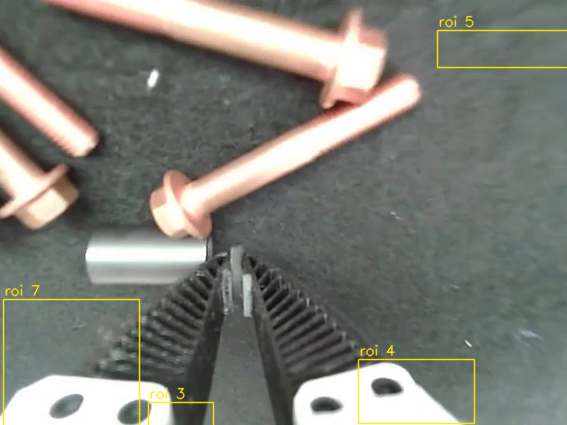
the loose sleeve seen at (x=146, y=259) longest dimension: 3.6 cm
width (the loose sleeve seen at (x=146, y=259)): 1.8 cm
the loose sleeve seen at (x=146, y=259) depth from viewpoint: 12.1 cm
